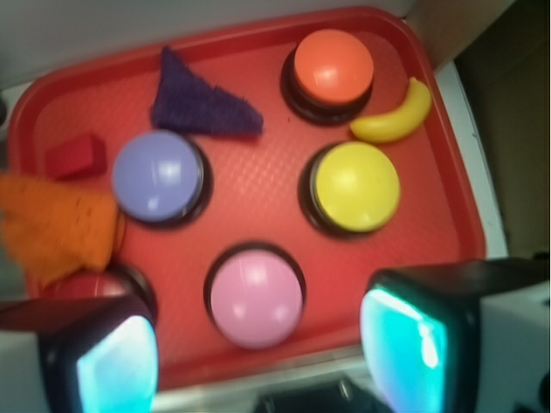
the spot at (304, 16) z-depth: 0.272 metres
measured distance the spot at (182, 83) to the spot at (81, 33): 0.109 metres
spatial distance the spot at (430, 234) to the spot at (304, 16): 0.247 metres
camera-to-spot at (81, 33) distance: 0.245 metres
camera range to the spot at (275, 360): 0.239 metres
the spot at (397, 96) distance to camera: 0.280 metres
depth at the spot at (430, 234): 0.268 metres
viewer distance to the spot at (40, 279): 0.240 metres
